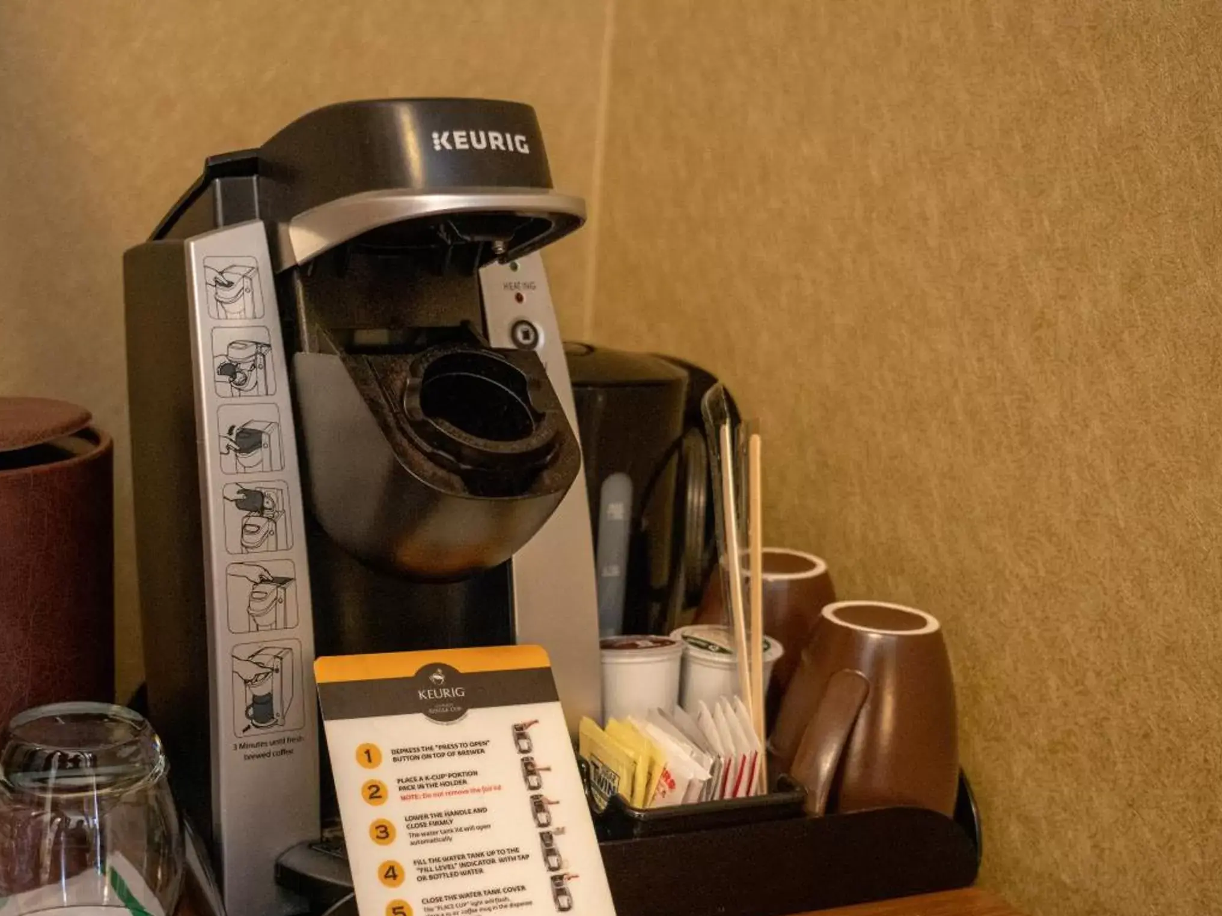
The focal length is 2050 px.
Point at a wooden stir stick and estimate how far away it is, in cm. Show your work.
Position in the image: (755, 592)
Endpoints: (752, 433), (763, 755)
Apparent span = √((763 - 752)² + (755 - 433)²) = 322 px
Actual span ≈ 11.7 cm
Depth = focal length × actual span / apparent span = 2050 × 11.7 / 322 = 74.5 cm
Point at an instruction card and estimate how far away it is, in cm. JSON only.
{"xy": [470, 848], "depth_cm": 66.5}
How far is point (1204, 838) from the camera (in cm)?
72.4
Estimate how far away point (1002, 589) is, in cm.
79.3
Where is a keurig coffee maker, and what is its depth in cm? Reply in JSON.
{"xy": [348, 460], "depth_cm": 66.2}
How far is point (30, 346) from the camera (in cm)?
89.7
